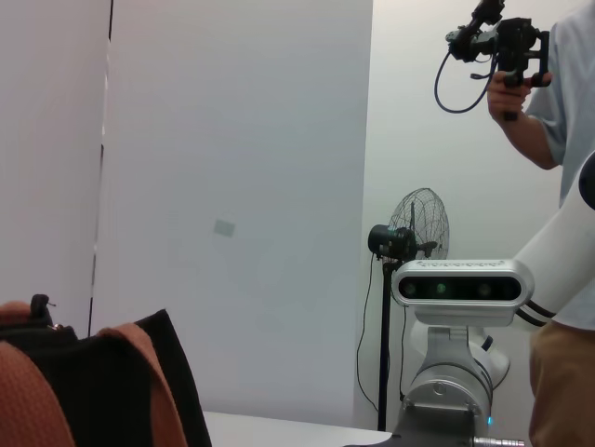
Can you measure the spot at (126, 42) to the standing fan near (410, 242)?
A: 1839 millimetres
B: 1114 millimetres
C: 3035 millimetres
A: 1839 millimetres
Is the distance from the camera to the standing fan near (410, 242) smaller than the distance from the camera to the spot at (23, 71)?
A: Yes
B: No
B: No
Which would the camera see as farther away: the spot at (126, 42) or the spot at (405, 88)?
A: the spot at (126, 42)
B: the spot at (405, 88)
B: the spot at (405, 88)
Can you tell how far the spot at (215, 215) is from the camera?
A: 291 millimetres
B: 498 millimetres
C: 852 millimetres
C: 852 millimetres
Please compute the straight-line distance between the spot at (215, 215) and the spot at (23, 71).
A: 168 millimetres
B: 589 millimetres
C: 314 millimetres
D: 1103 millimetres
C: 314 millimetres
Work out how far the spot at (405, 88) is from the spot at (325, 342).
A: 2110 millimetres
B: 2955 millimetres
A: 2110 millimetres
